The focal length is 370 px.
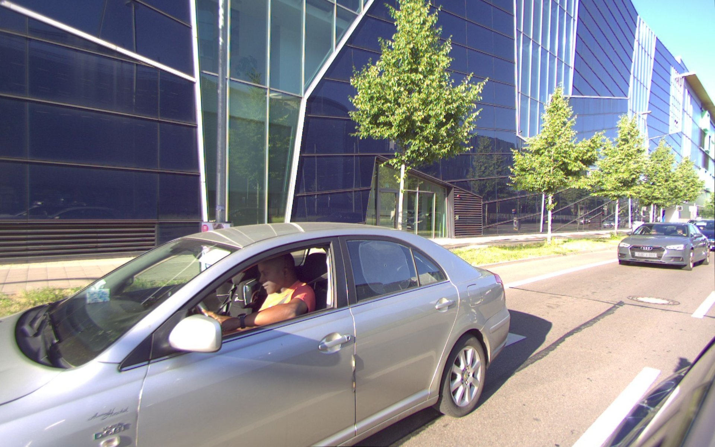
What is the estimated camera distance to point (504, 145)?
2226 centimetres

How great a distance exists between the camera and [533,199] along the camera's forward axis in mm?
24662

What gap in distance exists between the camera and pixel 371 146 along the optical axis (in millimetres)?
15276

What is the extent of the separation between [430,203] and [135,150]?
593 inches

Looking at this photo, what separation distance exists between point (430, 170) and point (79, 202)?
13761mm

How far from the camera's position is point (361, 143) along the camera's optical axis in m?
14.9

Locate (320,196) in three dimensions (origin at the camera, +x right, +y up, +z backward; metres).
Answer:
(-1.20, 0.83, -13.69)

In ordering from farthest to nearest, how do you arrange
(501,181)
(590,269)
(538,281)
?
(501,181) → (590,269) → (538,281)

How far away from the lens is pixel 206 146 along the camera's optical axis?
1102cm

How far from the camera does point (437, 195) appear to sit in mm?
20291

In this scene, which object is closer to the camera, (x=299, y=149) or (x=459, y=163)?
(x=299, y=149)

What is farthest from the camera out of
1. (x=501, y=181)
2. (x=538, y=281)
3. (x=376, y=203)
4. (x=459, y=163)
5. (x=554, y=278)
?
(x=501, y=181)

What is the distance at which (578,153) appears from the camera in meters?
15.7

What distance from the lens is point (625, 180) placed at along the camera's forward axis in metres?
22.6

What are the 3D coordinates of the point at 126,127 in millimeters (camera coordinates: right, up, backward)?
(-5936, 2309, -9698)

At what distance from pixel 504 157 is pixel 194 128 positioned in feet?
59.2

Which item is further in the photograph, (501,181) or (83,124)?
(501,181)

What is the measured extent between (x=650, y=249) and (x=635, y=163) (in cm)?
1339

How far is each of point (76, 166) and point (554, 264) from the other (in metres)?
13.4

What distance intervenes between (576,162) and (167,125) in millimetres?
15735

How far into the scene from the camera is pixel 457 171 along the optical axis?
19129mm

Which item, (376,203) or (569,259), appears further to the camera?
(376,203)

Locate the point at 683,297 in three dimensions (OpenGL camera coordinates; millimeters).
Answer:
(6154, -1394, -6888)
